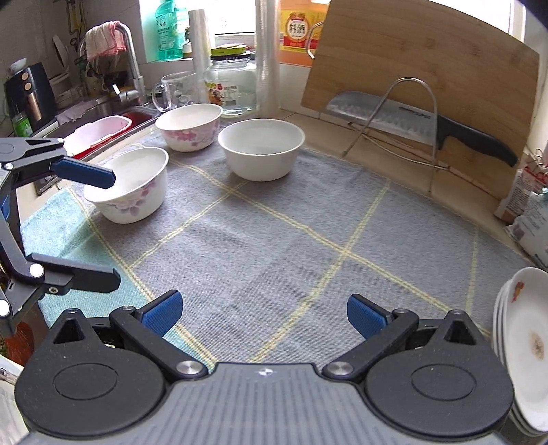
The spot at (x=246, y=175) is how far from the camera?
Options: 23.0 inches | 12.0 inches | 84.2 inches | 44.0 inches
12.0 inches
The spot at (x=101, y=110) is how far from the camera?
Options: 57.1 inches | 31.3 inches
31.3 inches
The spot at (x=296, y=338) is how far from the camera?
Options: 7.4 inches | 14.0 inches
7.4 inches
